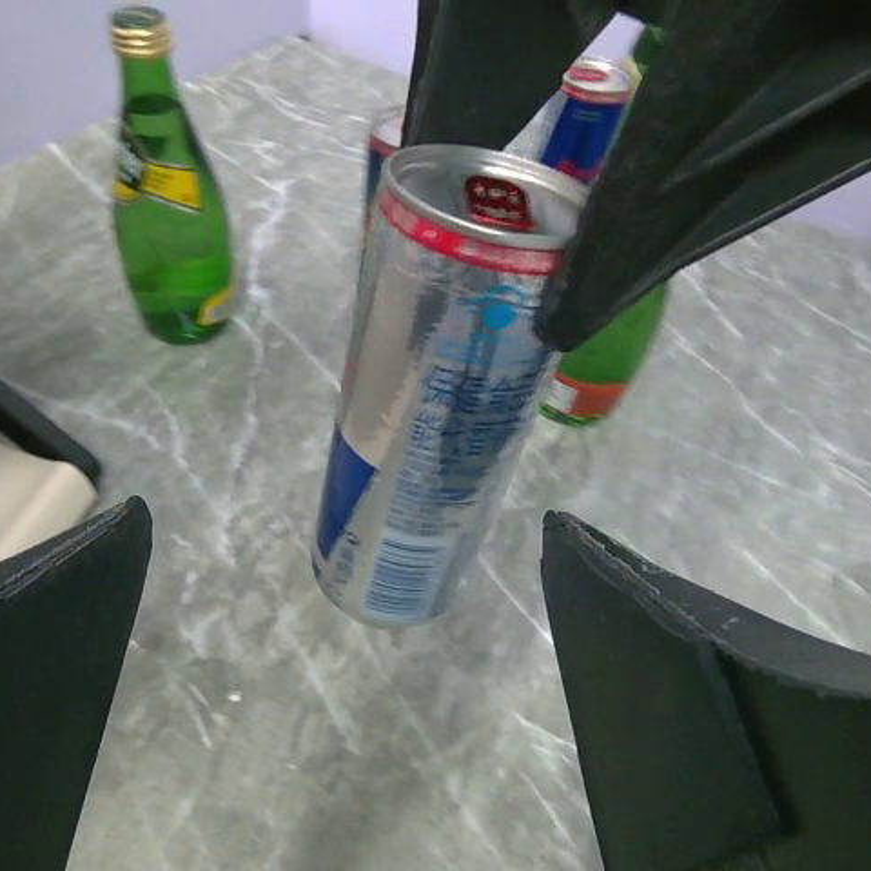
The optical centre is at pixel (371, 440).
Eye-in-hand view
Prompt: Tell me the coordinates of the green bottle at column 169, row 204 in the camera's frame of reference, where the axes are x right, y up, z backward, in centimeters.
Response: -10.9, 12.7, -38.1

